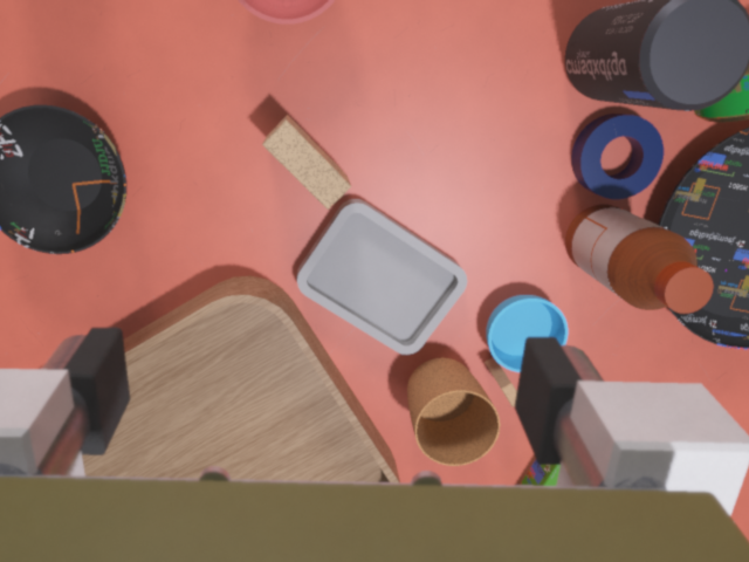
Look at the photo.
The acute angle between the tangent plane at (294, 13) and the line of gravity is 30°.
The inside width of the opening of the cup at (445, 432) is 2.5 inches.
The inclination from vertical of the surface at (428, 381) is 3°.
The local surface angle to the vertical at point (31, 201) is 52°.
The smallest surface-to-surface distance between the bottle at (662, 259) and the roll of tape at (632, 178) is 0.3 inches.
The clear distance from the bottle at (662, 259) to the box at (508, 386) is 3.9 inches.
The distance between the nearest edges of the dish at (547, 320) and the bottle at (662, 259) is 1.4 inches.
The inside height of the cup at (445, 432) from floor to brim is 2.4 inches.
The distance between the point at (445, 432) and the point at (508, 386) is 2.9 inches.
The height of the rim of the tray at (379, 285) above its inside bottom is 0.4 inches.
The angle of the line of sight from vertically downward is 19°.
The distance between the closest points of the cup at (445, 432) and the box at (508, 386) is 0.4 inches.
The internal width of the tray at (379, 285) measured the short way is 2.8 inches.
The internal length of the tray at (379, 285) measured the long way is 4.1 inches.
